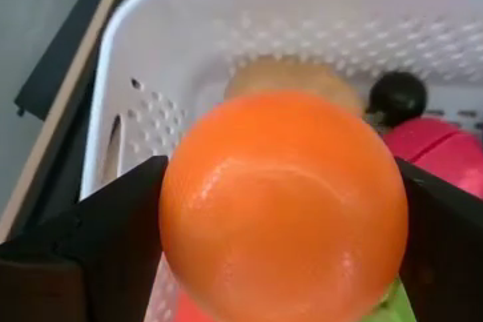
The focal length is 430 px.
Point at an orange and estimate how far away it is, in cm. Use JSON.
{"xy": [285, 212], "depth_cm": 7.5}
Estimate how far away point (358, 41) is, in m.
0.161
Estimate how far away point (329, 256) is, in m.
0.075
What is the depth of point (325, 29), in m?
0.155
